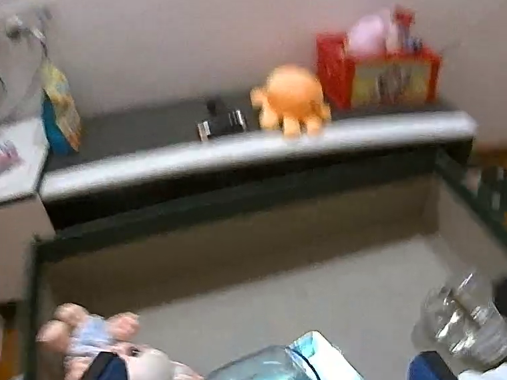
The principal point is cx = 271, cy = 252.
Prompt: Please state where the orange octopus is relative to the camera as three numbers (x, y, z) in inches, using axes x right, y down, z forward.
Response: (2.6, -12.9, 38.0)

